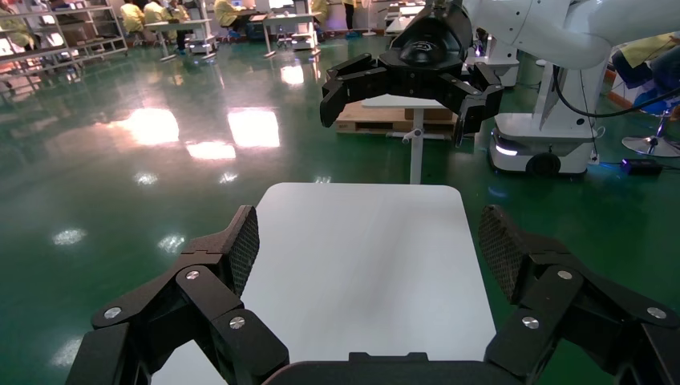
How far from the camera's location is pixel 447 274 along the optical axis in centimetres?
74.1

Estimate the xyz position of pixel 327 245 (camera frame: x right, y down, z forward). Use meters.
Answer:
(-0.031, 0.114, 0.808)

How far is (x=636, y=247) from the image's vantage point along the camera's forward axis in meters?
1.405

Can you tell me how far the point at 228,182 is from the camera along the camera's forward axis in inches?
83.42

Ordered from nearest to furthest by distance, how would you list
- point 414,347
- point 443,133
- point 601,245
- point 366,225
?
point 414,347, point 366,225, point 601,245, point 443,133

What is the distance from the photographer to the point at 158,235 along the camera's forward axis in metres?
1.742

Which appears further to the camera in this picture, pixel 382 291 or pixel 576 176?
pixel 576 176

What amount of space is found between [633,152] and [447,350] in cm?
216.1

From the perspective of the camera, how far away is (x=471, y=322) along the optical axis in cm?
64.4

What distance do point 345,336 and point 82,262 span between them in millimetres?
1526

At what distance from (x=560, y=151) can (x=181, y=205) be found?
201.8 centimetres

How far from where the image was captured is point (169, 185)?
6.946 feet

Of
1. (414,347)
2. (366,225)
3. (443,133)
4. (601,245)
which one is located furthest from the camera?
(443,133)

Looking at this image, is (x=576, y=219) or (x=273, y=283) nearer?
(x=273, y=283)

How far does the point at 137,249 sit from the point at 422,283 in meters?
1.474

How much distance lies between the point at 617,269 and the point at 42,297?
2277 mm

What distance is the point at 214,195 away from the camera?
2.017m

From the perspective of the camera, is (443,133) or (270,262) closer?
(270,262)

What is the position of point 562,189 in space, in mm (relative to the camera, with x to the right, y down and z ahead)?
(1124, -35, 1758)

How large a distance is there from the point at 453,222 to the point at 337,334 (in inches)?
16.81

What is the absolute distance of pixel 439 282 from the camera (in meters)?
0.722

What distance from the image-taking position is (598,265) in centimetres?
132.0

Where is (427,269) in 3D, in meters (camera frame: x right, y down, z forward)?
(0.186, 0.156, 0.753)
